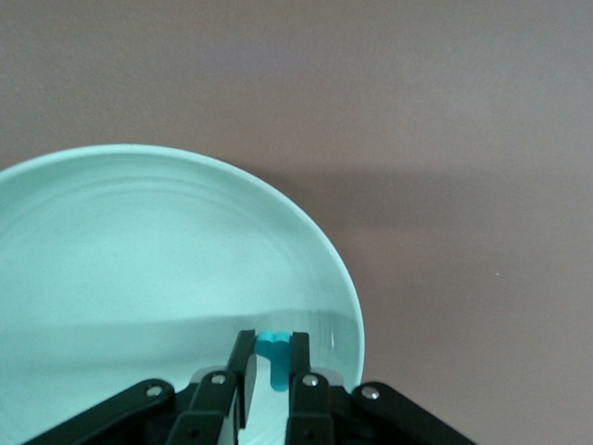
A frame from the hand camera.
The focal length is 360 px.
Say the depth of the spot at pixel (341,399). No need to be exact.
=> It's about 5 inches away.
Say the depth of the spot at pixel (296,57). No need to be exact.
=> It's about 6 inches away.
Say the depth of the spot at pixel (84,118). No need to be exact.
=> It's about 6 inches away.
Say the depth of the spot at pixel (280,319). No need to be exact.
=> It's about 7 inches away.
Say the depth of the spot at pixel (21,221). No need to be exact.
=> It's about 6 inches away.
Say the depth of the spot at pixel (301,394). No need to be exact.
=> It's about 4 inches away.
